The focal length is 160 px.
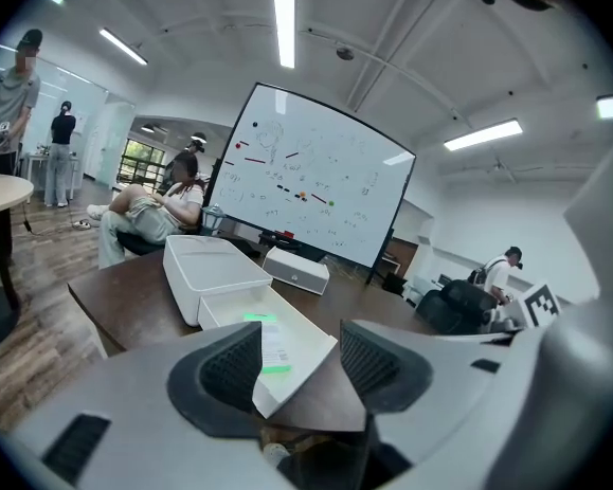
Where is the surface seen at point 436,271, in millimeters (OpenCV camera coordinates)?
(2783, 575, 2882)

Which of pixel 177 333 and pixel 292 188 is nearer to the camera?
pixel 177 333

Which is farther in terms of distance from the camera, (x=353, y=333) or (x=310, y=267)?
(x=310, y=267)

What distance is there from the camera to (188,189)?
999mm

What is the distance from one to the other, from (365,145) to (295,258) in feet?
2.796

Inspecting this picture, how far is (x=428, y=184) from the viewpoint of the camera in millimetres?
3010

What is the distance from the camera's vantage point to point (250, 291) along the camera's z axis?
13.59 inches

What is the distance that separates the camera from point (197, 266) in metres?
0.300

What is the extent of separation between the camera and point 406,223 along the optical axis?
3.597 metres

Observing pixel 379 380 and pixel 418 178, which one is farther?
pixel 418 178

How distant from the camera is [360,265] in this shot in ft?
3.534

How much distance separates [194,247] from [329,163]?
0.861 meters

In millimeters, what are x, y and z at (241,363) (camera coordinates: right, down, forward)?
(-32, 60, 66)

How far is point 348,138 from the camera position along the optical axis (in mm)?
877

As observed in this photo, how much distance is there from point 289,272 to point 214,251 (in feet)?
0.886

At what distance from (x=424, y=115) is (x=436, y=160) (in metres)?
1.202

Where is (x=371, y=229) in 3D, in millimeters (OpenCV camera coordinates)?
(430, -104, 1021)

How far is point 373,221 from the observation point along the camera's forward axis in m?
1.012

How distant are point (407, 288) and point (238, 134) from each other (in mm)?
3714

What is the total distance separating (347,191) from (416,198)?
3.123 m

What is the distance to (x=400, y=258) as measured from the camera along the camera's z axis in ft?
13.364

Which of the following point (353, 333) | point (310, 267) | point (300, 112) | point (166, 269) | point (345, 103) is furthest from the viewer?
point (345, 103)

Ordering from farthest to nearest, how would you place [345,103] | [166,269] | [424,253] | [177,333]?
[424,253]
[345,103]
[166,269]
[177,333]
